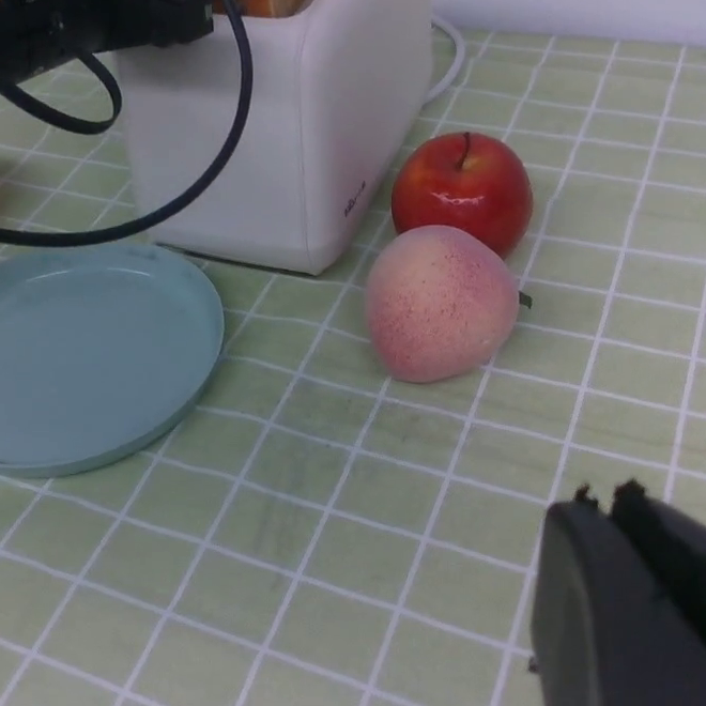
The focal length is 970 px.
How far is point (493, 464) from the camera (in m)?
0.482
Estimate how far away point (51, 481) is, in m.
0.521
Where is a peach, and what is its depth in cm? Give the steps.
Pixel: (443, 297)
Endpoints: (367, 325), (514, 276)
Size in the image = √((514 − 367)² + (325 − 276)²) = 155 px
Actual size ≈ 7.8 cm
Depth = focal length × actual size ÷ size in the image = 970 × 7.8 ÷ 155 = 48.8 cm
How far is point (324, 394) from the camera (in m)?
0.533
